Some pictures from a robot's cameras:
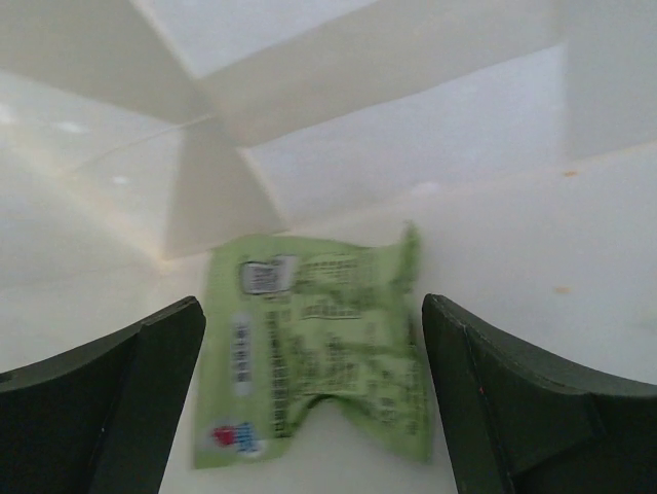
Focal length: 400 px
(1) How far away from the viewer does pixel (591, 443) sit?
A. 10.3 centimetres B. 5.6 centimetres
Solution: B. 5.6 centimetres
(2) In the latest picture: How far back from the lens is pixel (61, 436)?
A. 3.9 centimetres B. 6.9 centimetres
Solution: B. 6.9 centimetres
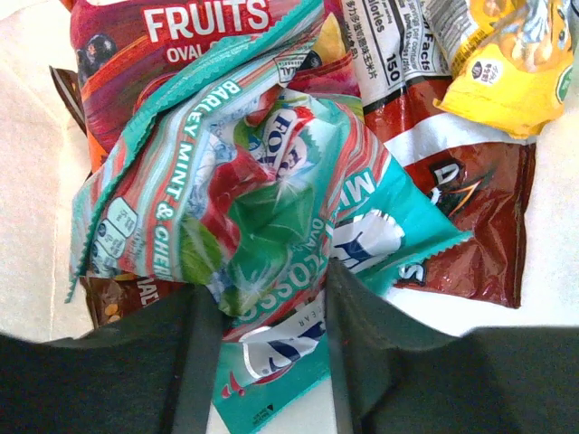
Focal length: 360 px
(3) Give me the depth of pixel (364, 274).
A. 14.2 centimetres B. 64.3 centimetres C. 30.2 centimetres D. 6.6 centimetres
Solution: A. 14.2 centimetres
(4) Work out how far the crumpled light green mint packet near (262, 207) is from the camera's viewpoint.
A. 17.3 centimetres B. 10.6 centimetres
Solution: B. 10.6 centimetres
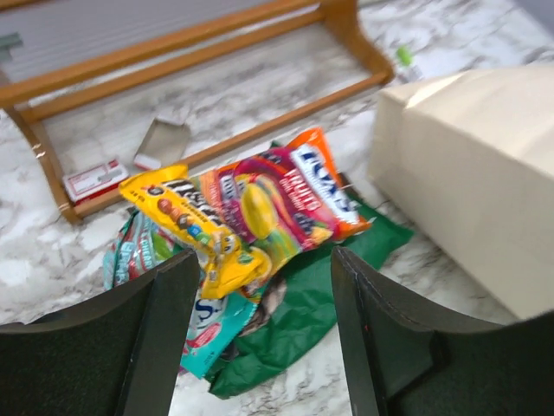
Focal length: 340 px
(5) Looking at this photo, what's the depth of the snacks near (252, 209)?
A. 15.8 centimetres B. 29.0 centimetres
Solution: B. 29.0 centimetres
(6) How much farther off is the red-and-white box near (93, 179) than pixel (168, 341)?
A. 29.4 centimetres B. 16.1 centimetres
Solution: A. 29.4 centimetres
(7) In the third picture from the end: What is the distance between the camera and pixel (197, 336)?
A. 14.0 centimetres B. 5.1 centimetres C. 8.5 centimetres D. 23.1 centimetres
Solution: A. 14.0 centimetres
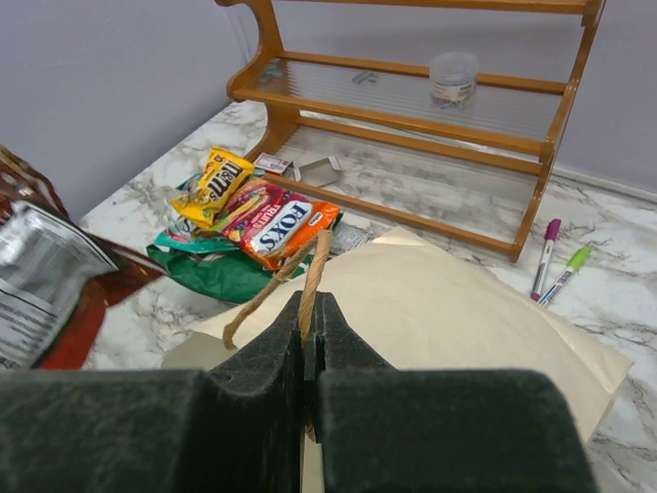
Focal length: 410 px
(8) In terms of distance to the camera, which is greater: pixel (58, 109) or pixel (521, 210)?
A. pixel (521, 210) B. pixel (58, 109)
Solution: B. pixel (58, 109)
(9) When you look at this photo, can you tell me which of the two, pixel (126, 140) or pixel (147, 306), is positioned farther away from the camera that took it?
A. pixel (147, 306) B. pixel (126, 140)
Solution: B. pixel (126, 140)
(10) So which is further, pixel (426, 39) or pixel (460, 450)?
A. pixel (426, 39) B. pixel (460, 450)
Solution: A. pixel (426, 39)
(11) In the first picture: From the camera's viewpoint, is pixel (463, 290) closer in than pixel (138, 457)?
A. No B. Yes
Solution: A. No
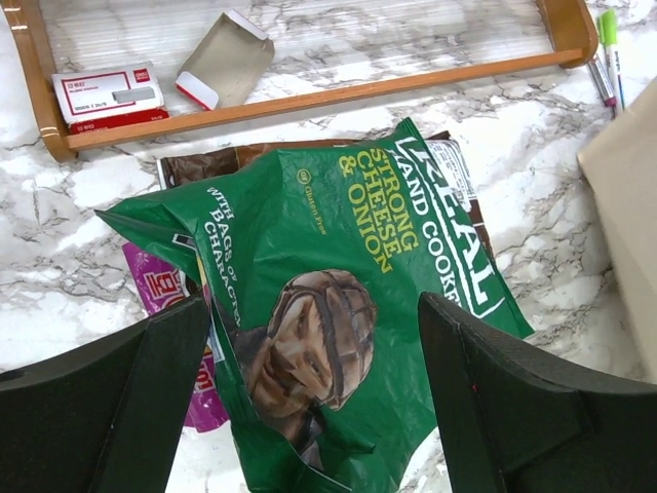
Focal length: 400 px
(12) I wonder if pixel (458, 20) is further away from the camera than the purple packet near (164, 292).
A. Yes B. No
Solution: A. Yes
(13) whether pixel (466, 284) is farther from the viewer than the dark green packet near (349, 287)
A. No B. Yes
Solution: B. Yes
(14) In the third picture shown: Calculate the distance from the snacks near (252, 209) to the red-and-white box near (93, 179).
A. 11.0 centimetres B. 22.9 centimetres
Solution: B. 22.9 centimetres
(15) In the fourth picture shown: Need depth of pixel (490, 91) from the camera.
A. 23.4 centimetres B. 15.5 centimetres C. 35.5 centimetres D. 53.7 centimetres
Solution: D. 53.7 centimetres
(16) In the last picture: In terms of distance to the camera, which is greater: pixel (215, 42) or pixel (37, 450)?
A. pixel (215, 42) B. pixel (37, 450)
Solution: A. pixel (215, 42)
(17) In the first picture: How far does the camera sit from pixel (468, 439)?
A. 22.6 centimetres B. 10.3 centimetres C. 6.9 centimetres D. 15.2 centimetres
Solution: B. 10.3 centimetres
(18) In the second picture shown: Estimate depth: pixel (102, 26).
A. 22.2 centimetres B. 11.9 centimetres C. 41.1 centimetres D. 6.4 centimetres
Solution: B. 11.9 centimetres
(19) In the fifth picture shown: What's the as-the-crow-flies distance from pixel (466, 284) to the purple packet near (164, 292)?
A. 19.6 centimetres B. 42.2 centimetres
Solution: A. 19.6 centimetres
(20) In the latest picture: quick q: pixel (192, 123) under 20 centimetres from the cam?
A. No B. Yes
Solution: A. No
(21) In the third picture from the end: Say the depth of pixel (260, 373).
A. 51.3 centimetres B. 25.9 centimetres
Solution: B. 25.9 centimetres
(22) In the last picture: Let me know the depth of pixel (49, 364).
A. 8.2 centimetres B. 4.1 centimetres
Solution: A. 8.2 centimetres
